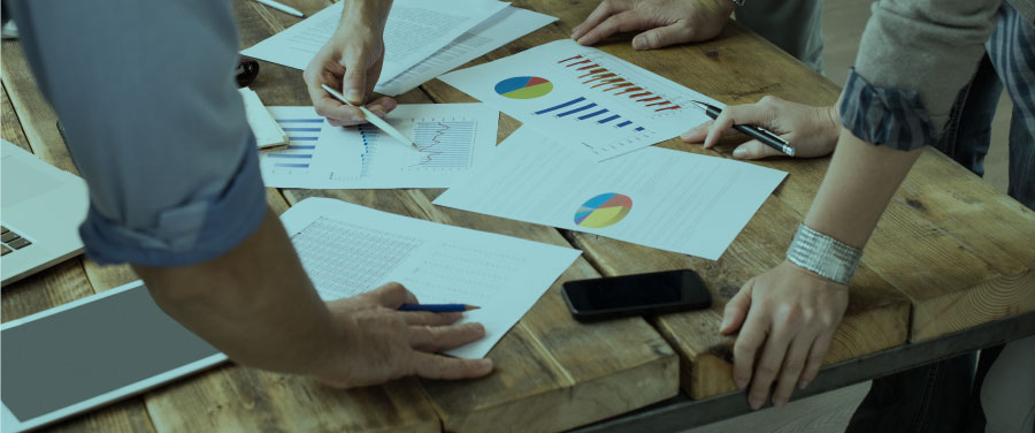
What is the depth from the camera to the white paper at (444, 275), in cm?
105.3
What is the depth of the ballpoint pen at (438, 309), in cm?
94.3
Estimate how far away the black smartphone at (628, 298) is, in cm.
97.8
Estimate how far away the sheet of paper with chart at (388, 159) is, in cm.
130.0
